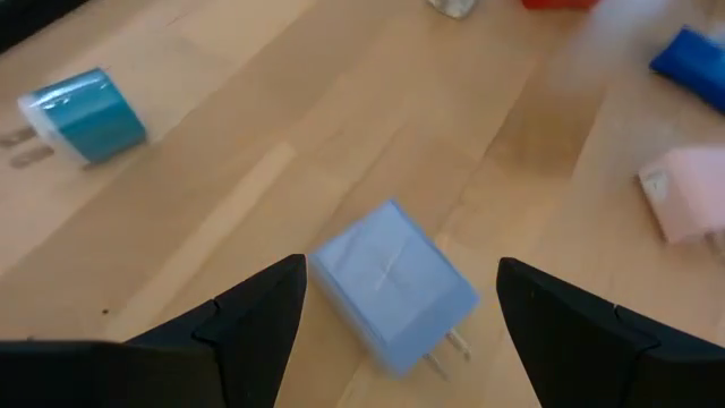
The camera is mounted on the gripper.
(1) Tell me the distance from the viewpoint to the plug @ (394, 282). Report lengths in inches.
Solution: About 5.5in.
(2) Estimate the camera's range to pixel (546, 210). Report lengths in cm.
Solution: Somewhere near 19.3cm.
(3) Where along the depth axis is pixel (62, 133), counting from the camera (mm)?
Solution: It's about 148mm away.
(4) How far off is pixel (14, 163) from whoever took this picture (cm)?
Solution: 16.8cm or so.
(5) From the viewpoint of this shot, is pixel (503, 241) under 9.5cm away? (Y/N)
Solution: N
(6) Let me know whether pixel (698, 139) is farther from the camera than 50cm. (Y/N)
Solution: N
